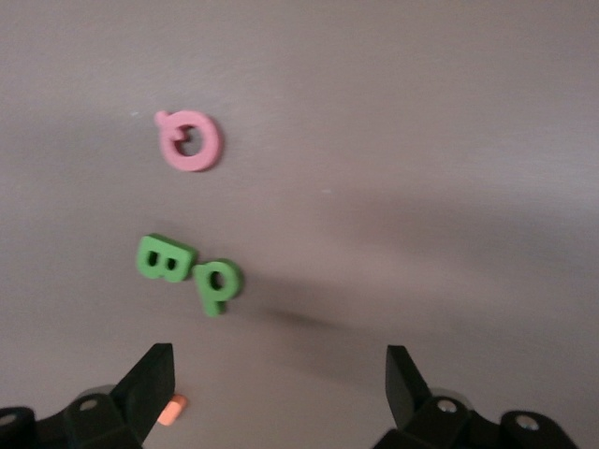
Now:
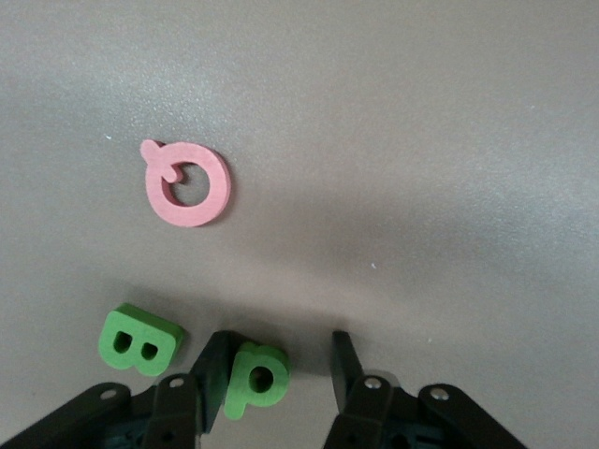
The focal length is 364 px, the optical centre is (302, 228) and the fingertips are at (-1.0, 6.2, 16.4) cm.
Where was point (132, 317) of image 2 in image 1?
[158, 239]
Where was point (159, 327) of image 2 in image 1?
[178, 246]
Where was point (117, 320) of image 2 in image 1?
[147, 242]
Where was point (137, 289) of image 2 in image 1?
[160, 221]
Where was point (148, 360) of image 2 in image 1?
[171, 270]
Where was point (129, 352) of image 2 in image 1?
[158, 265]
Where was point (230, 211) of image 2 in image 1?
[222, 158]
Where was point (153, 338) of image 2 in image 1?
[173, 254]
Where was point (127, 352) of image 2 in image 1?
[156, 265]
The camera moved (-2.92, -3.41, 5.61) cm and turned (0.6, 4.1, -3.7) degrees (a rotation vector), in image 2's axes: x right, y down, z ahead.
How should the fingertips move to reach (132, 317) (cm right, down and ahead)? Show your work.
Match in image 1: (158, 239)
Lens distortion: small
Without the rotation = (158, 239) rotated by (-0.6, -4.1, 3.7) degrees = (126, 233)
Shift in y = 233 - 317 = -84 px
Pixels from centre = 233 - 228 = 5 px
Depth = (focal length * move down - pixels from centre * move ahead) / shift = (364 * (-3.41) - 5 * 5.61) / (-84) = (-1241.24 - 28.05) / (-84) = -1269.29 / (-84) = 15.1 cm
Right of the camera = (x - centre x) * depth / focal length = (132 - 302) * 15.1 / 364 = -7.1 cm
Down from the camera = (y - centre y) * depth / focal length = (317 - 228) * 15.1 / 364 = 3.7 cm
Offset = (right, down, depth) - fingertips = (-7.1, 3.7, 15.1) - (-1.0, 6.2, 16.4) = (-6.1, -2.5, -1.3) cm
Between the fingers? no
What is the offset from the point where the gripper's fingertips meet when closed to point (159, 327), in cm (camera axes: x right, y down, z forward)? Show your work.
Match in image 1: (178, 246)
Lens distortion: small
Without the rotation = (178, 246) rotated by (-0.6, -4.1, 3.7) degrees = (147, 241)
Shift in y = 241 - 327 = -86 px
Pixels from centre = 241 - 228 = 13 px
Depth = (focal length * move down - pixels from centre * move ahead) / shift = (364 * (-3.41) - 13 * 5.61) / (-86) = (-1241.24 - 72.93) / (-86) = -1314.17 / (-86) = 15.3 cm
Right of the camera = (x - centre x) * depth / focal length = (159 - 302) * 15.3 / 364 = -6.0 cm
Down from the camera = (y - centre y) * depth / focal length = (327 - 228) * 15.3 / 364 = 4.2 cm
Offset = (right, down, depth) - fingertips = (-6.0, 4.2, 15.3) - (-1.0, 6.2, 16.4) = (-5.0, -2.0, -1.1) cm
Between the fingers? no
